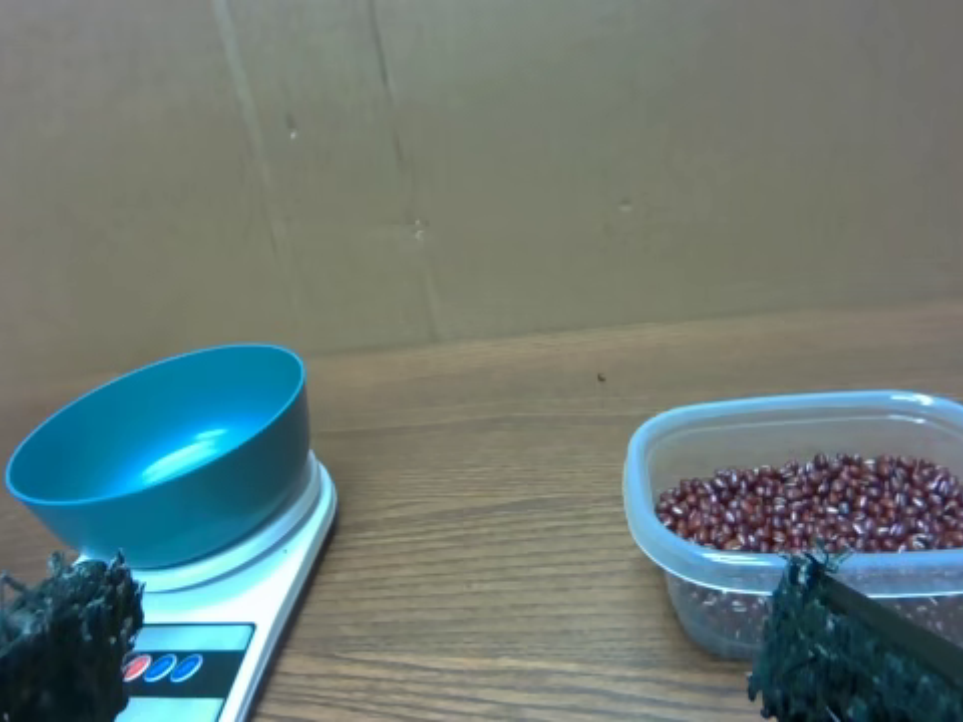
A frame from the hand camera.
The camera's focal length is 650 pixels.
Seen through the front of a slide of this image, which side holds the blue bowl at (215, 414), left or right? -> left
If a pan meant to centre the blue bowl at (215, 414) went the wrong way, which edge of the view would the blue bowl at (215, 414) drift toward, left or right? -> left
